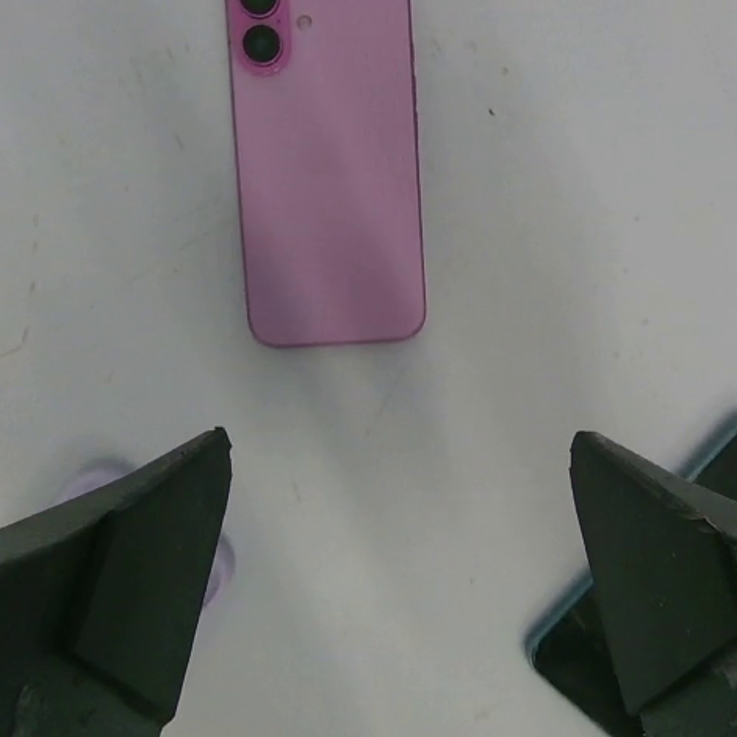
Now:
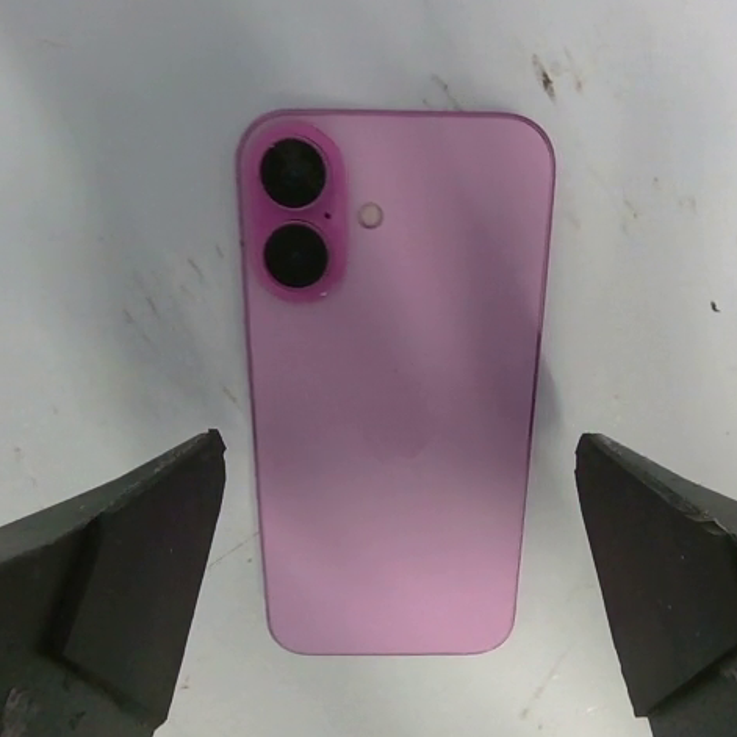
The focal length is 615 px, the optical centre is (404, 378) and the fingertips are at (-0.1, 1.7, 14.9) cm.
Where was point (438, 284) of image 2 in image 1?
[345, 69]
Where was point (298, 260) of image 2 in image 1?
[262, 44]
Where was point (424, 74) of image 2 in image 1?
out of view
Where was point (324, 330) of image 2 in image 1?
[275, 95]
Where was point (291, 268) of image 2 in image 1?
[258, 50]
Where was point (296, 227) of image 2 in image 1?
[261, 26]
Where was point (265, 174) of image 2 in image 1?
out of view
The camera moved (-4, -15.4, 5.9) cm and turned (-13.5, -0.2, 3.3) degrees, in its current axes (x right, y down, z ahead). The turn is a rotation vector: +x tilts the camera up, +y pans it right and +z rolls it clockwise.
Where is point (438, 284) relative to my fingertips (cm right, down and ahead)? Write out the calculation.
In image 1: (345, 69)
Lens distortion: small
Corrected for the turn = (345, 69) rotated by (13.5, 0.2, -3.3) degrees = (312, -136)
Shift in y = -136 - 284 = -420 px
Pixels from centre = -136 - 378 = -514 px
Depth = (focal length × move down - pixels from centre × move ahead) / shift = (615 × (-15.4) - (-514) × 5.9) / (-420) = (-9471 - (-3032.6)) / (-420) = -6438.4 / (-420) = 15.3 cm
Right of the camera = (x - centre x) × depth / focal length = (438 - 404) × 15.3 / 615 = 0.8 cm
Down from the camera = (y - centre y) × depth / focal length = (284 - 378) × 15.3 / 615 = -2.3 cm
From the fingertips = (right, down, depth) - fingertips = (0.8, -2.3, 15.3) - (-0.1, 1.7, 14.9) = (0.9, -4.0, 0.4) cm
Would the fingertips close on that exact spot? no
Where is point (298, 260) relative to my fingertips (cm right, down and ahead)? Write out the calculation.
In image 1: (262, 44)
Lens distortion: small
Corrected for the turn = (262, 44) rotated by (13.5, 0.2, -3.3) degrees = (212, -164)
Shift in y = -164 - 260 = -424 px
Pixels from centre = -164 - 378 = -542 px
Depth = (focal length × move down - pixels from centre × move ahead) / shift = (615 × (-15.4) - (-542) × 5.9) / (-424) = (-9471 - (-3197.8)) / (-424) = -6273.2 / (-424) = 14.8 cm
Right of the camera = (x - centre x) × depth / focal length = (298 - 404) × 14.8 / 615 = -2.6 cm
Down from the camera = (y - centre y) × depth / focal length = (260 - 378) × 14.8 / 615 = -2.8 cm
From the fingertips = (right, down, depth) - fingertips = (-2.6, -2.8, 14.8) - (-0.1, 1.7, 14.9) = (-2.5, -4.5, -0.1) cm
Would the fingertips close on that exact spot? no
